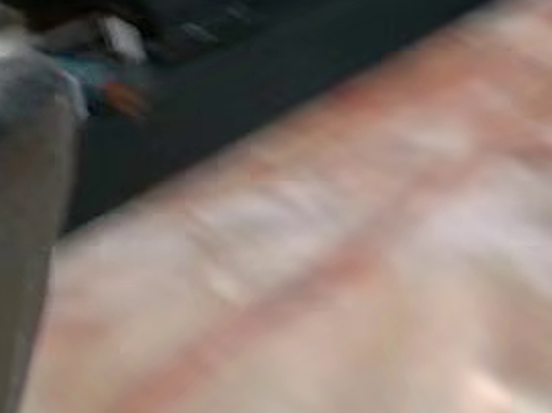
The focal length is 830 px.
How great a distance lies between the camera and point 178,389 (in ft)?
1.075

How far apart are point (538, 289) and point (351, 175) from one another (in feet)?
0.473

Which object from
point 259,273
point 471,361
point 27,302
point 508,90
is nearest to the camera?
point 27,302

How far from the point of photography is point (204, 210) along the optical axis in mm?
455

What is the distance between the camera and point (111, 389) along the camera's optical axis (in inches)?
13.29

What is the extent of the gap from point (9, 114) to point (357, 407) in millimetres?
240

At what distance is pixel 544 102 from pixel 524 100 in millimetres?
13

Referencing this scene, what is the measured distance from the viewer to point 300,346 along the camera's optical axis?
0.332 metres

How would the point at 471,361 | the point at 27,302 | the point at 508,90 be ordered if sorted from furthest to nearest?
the point at 508,90 → the point at 471,361 → the point at 27,302

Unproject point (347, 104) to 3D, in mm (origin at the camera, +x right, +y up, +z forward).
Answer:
(46, 68, 539)

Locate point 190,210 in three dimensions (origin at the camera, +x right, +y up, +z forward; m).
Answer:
(-0.048, -0.001, 0.459)

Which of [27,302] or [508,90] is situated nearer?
[27,302]

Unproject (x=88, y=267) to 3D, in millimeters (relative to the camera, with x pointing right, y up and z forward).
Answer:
(-99, -31, 432)

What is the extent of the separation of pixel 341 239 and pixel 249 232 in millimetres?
52

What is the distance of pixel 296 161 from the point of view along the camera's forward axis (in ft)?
1.576

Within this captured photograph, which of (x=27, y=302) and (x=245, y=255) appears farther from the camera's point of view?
(x=245, y=255)

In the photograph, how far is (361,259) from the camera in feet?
1.230

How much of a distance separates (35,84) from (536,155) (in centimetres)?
37.1

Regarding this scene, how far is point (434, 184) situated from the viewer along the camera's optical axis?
0.416m

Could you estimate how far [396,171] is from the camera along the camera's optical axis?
0.440m

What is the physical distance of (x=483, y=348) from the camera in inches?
12.03

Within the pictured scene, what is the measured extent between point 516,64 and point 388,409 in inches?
12.16
